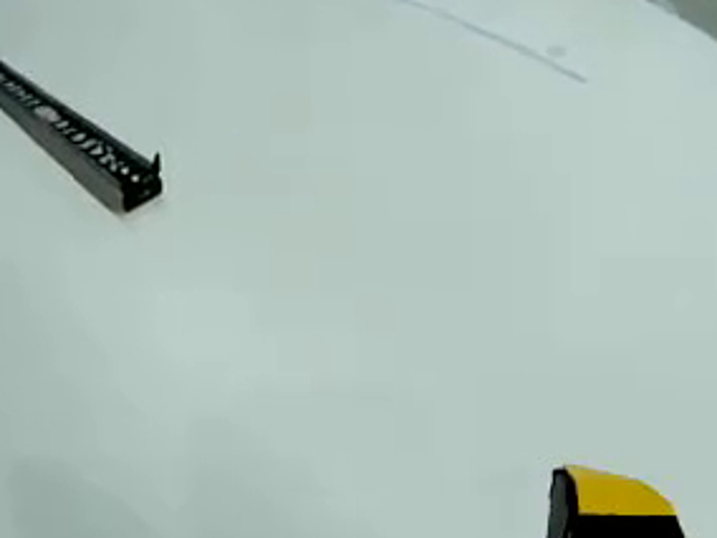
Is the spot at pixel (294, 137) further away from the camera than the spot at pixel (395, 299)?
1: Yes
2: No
1
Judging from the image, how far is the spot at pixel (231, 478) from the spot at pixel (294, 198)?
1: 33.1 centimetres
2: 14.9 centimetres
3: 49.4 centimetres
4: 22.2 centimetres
2
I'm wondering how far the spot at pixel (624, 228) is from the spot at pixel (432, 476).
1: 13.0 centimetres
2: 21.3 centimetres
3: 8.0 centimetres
2
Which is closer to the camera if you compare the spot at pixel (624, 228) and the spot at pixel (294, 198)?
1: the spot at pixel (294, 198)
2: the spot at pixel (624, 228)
1
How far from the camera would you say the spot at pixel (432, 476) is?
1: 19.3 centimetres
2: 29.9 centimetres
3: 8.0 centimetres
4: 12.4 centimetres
1
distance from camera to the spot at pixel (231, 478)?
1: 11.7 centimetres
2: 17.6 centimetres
2
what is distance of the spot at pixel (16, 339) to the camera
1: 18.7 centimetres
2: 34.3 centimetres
1
